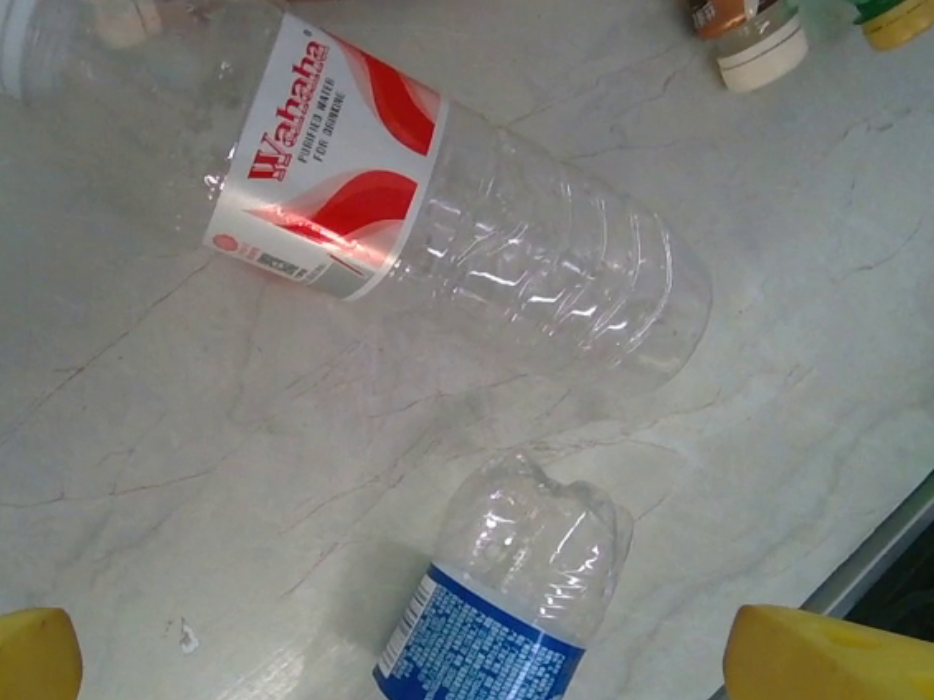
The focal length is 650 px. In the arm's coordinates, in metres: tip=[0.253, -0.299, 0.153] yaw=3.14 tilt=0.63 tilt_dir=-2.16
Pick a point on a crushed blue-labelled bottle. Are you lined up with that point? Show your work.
Crushed blue-labelled bottle: pixel (497, 652)
Going straight down, the gripper lands at: (250, 526)
Gap right in the image ≈ 0.061 m
Gap up in the image ≈ -0.034 m
Image right, in the arm's axes = (cos(yaw), sin(yaw)) = (cos(3.14), sin(3.14)) = (-1.000, 0.002)
Image up, in the arm's axes = (-sin(yaw), cos(yaw)) = (-0.002, -1.000)
Move = gap right × image right + gap up × image up = 0.061 × (-1.000, 0.002) + (-0.034) × (-0.002, -1.000) = (-0.061, 0.034) m
Goal = tip + move = (0.253, -0.299) + (-0.061, 0.034) = (0.192, -0.265) m
Distance to move = √((-0.061)² + 0.034²) = 0.070 m
Lined up (within 0.02 m)? 0.070 ≥ 0.02, so no
